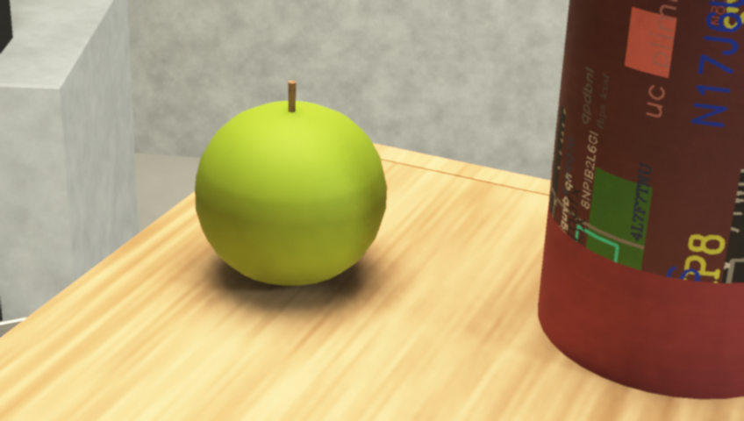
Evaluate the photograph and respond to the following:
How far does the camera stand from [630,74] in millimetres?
369

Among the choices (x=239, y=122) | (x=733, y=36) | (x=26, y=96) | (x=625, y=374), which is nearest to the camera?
(x=733, y=36)

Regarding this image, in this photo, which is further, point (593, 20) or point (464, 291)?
point (464, 291)

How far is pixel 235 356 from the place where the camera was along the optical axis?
1.358 feet

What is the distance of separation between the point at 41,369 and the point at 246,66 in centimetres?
300.1

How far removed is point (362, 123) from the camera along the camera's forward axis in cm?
340.6

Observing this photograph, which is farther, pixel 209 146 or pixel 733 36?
pixel 209 146

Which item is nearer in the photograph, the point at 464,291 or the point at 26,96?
the point at 464,291

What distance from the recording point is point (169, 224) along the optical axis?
0.49m

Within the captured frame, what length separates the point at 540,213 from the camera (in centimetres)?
50.9

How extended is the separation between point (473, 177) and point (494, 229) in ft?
0.14

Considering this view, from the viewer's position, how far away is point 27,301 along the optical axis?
2093mm

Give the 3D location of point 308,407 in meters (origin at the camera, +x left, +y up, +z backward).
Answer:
(0.018, -0.057, -0.391)

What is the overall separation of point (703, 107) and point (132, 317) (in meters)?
0.19

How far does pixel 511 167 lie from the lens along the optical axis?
341.9cm

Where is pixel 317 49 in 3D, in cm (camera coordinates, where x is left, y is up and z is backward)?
(13.6, 39.8, -333.1)

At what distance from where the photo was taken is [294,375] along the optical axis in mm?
406

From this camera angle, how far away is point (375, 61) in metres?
3.33

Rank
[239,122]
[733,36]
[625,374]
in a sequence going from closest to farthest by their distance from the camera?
[733,36]
[625,374]
[239,122]

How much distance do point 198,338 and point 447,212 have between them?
0.12 metres

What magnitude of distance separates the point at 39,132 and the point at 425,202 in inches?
60.59

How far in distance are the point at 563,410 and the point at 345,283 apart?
0.315 feet

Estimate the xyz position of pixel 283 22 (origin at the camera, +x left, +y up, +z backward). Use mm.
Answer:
(217, 462, -3308)
